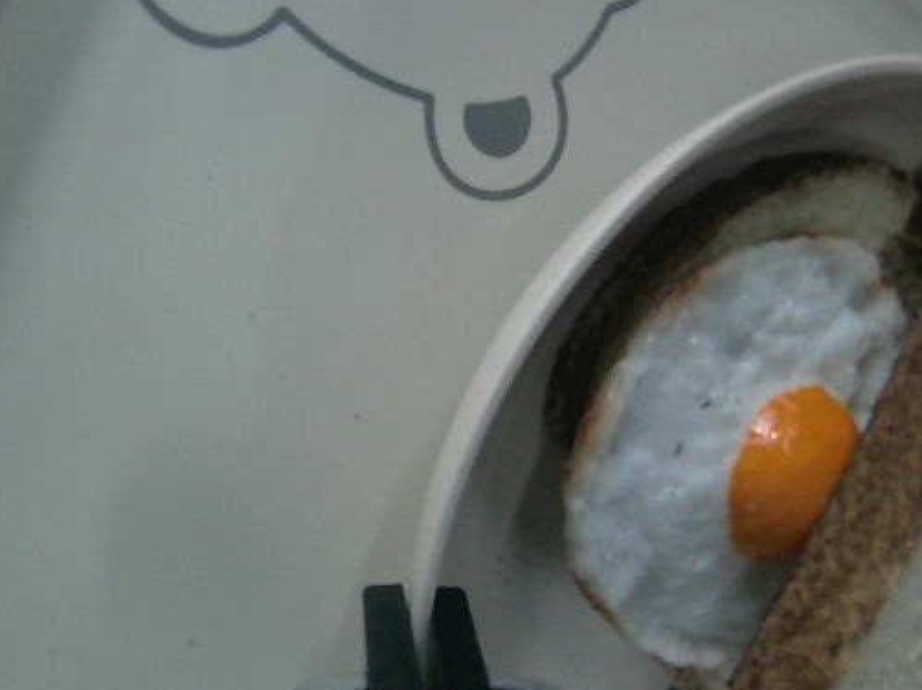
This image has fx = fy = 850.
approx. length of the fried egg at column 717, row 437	3 inches.
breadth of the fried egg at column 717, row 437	2 inches.
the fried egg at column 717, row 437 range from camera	6 inches.
